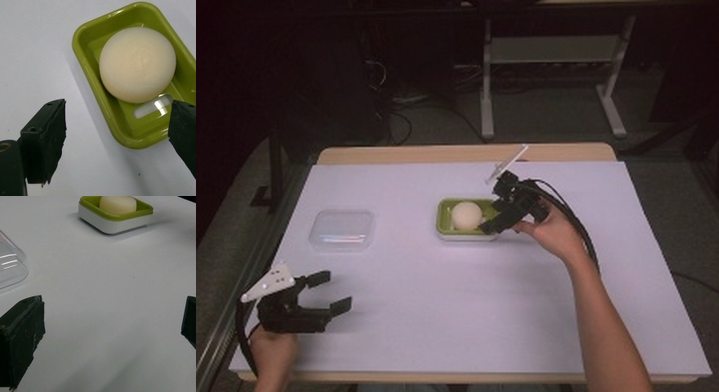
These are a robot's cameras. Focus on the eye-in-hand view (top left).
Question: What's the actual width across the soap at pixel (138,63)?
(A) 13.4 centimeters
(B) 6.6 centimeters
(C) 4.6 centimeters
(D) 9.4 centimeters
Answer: B

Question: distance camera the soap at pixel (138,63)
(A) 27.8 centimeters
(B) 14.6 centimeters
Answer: B

